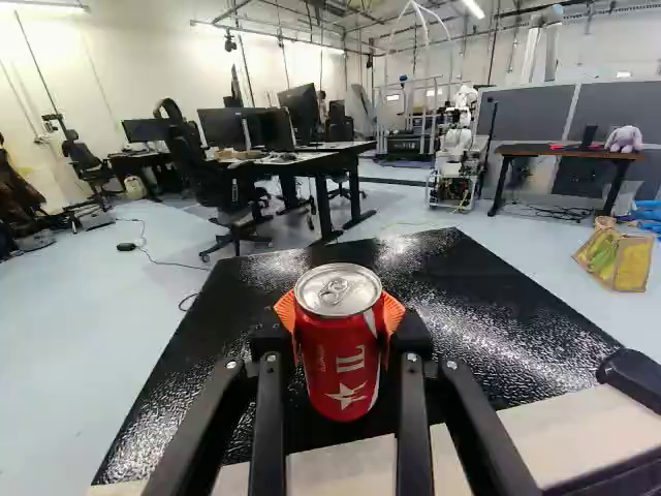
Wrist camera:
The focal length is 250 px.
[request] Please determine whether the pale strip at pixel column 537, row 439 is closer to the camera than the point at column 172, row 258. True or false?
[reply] true
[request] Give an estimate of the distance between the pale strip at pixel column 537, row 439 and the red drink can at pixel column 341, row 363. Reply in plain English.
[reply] Best guess: 0.16 m.
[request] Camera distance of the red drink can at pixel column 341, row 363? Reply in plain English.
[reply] Its depth is about 0.15 m.
